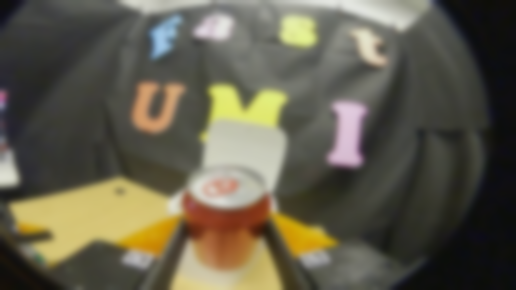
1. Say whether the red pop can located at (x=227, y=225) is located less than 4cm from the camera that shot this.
No.
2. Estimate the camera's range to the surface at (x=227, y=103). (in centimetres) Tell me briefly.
It's about 75.2cm away.
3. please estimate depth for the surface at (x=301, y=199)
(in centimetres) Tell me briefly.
The camera is 72.7cm from the surface at (x=301, y=199).
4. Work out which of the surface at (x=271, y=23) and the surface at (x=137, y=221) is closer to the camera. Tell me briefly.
The surface at (x=137, y=221) is the nearer one.
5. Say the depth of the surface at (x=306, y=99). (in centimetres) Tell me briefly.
Roughly 72.0cm from the viewpoint.
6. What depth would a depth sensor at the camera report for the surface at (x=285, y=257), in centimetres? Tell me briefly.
That's 7.4cm.
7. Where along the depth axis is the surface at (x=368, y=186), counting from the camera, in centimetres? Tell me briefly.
The surface at (x=368, y=186) sits about 67.7cm away.
